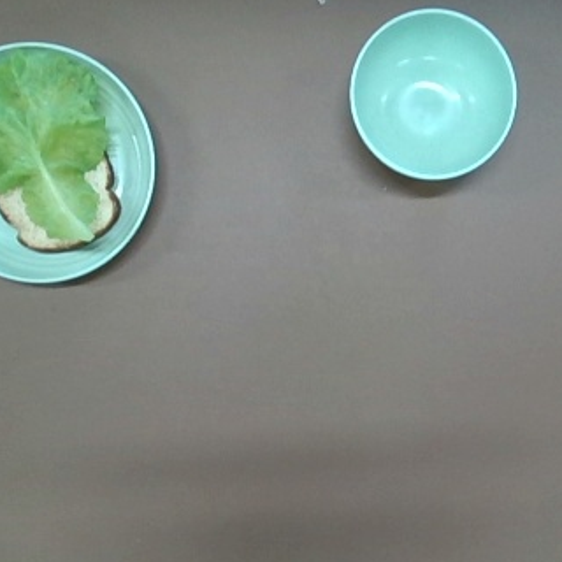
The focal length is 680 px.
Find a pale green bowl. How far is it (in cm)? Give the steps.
Pixel: (432, 83)
Opposite edges: (374, 34), (493, 153)
Apparent size = √((493 - 374)² + (153 - 34)²) = 168 px
Physical size ≈ 13.5 cm
Depth = focal length × physical size / apparent size = 680 × 13.5 / 168 = 54.6 cm
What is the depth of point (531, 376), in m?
0.62
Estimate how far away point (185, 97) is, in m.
0.59
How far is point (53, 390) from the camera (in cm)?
61.2
